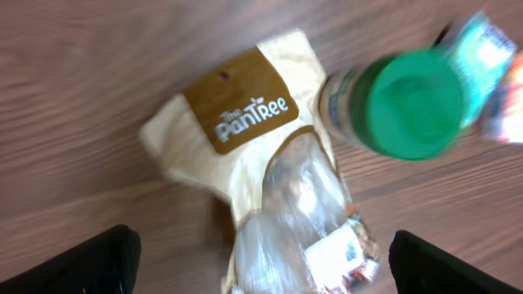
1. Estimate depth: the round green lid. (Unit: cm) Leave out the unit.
15
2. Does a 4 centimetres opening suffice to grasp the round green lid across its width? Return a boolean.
false
